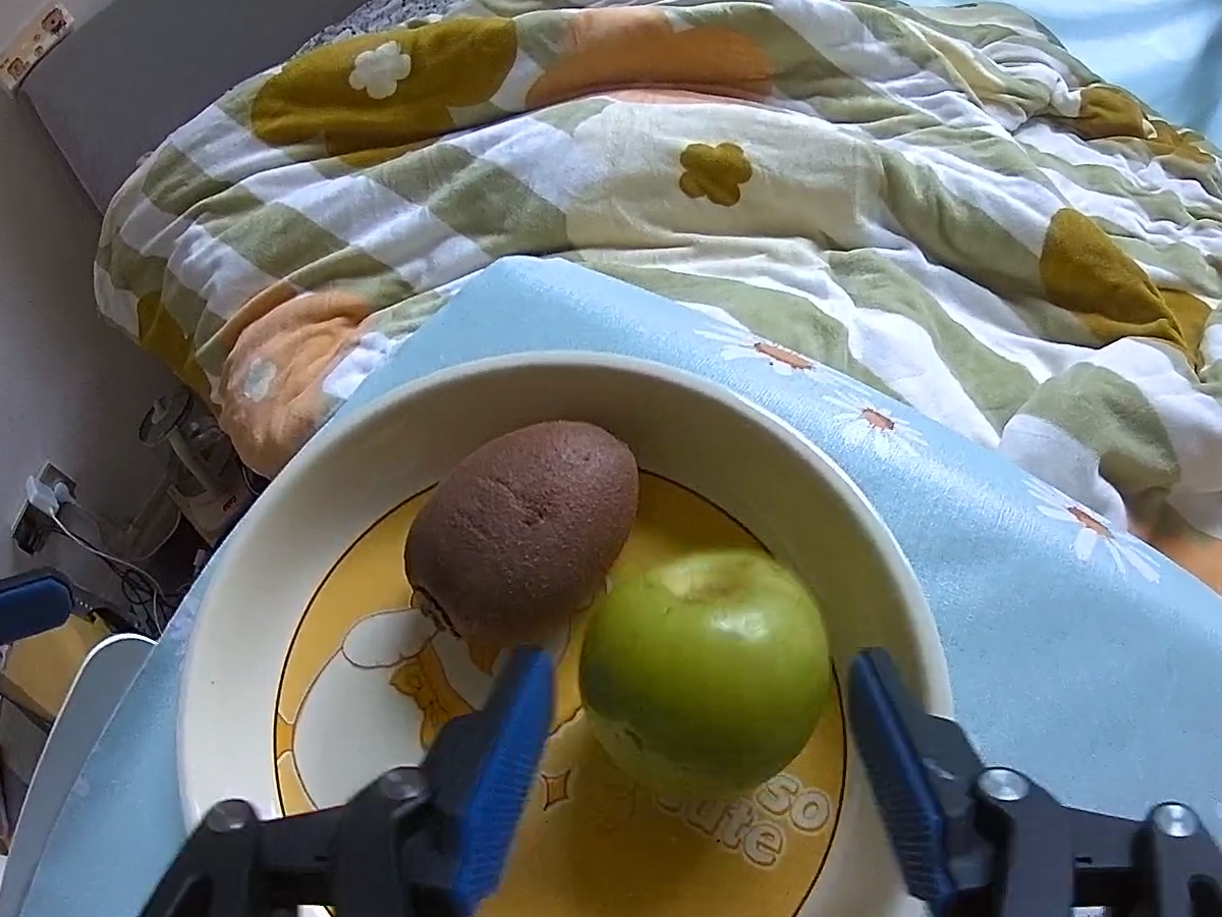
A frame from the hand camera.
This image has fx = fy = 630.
Tell me how far into the scene the brown kiwi sits, measured from the camera.
(1) 7.3 centimetres
(2) 13.6 centimetres
(3) 2.1 centimetres
(4) 3.9 centimetres
(2) 13.6 centimetres
Does a 4.1 centimetres opening suffice to grasp the green apple across its width?
(1) Yes
(2) No
(2) No
Compare the depth of the cream plate and the green apple. Which is farther?
(1) the green apple
(2) the cream plate
(2) the cream plate
Is the blue daisy cloth or is the flowered quilt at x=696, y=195 the farther one from the camera?
(1) the blue daisy cloth
(2) the flowered quilt
(2) the flowered quilt
